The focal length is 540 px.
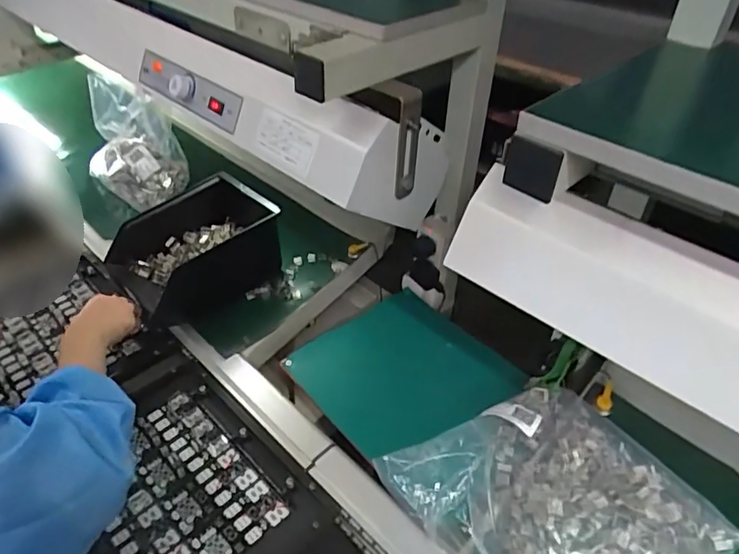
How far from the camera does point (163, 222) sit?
876mm

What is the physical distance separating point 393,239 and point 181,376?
1.290 ft

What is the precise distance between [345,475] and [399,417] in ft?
0.435

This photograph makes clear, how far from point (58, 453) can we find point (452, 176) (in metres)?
0.559

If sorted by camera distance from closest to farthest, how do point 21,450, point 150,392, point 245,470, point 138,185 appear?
point 21,450 → point 245,470 → point 150,392 → point 138,185

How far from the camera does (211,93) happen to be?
0.711 meters

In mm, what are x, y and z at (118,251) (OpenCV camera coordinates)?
(-389, -39, 823)

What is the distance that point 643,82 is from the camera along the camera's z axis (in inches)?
22.34

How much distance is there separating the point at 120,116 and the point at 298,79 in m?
0.676

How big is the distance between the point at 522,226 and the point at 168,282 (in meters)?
0.594

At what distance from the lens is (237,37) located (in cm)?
72.1

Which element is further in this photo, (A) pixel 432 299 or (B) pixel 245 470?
(A) pixel 432 299

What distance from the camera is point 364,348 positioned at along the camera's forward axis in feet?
2.693

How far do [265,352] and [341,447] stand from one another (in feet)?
0.685

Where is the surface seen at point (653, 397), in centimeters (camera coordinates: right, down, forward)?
(34.2, 14.4, 65.0)

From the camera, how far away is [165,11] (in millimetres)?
841

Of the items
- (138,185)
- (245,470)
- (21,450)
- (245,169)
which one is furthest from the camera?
(245,169)

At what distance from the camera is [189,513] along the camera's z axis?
23.51 inches

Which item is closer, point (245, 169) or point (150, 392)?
point (150, 392)

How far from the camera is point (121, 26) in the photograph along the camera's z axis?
0.859m

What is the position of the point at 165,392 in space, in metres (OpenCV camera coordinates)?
(-0.279, 0.157, 0.729)

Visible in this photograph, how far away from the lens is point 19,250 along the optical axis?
96.4 cm

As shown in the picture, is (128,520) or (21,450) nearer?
(21,450)
